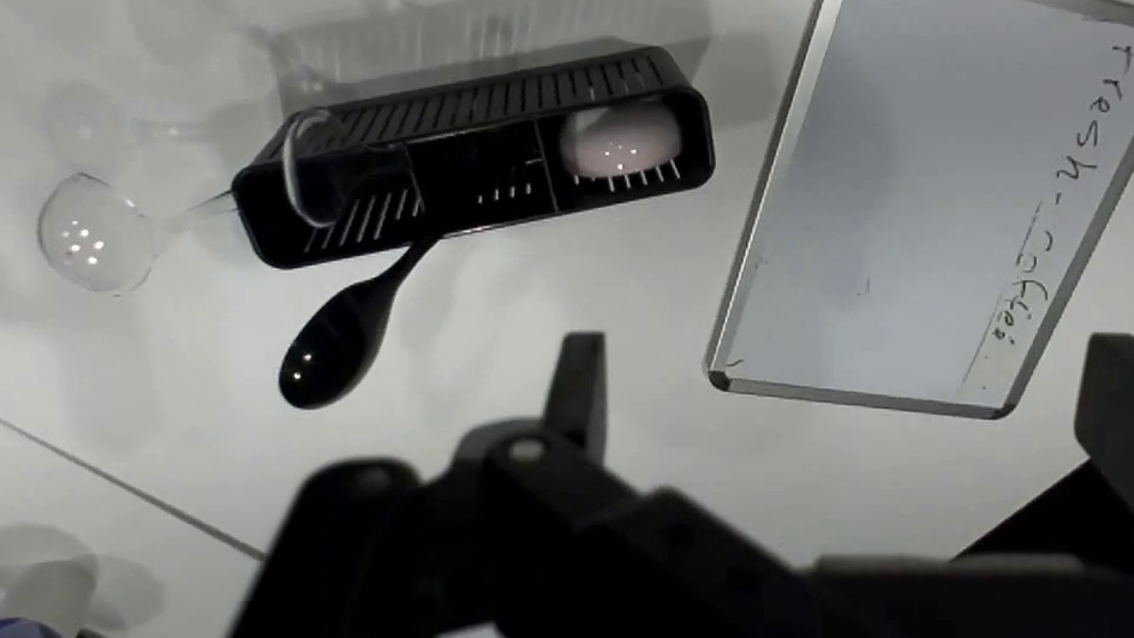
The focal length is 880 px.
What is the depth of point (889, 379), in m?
0.760
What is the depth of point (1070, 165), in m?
0.686
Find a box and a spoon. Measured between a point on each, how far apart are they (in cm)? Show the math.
Box: at (499, 99), depth ≈ 52.3 cm
Spoon: at (334, 343), depth ≈ 43.3 cm
Gap in the image plane ≈ 15.1 cm
Depth gap = 52.3 - 43.3 = 9.0 cm
Distance = √(gap in the image plane² + depth gap²) = √(15.1² + 9.0²) = 17.6 cm
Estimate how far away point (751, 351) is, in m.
0.722
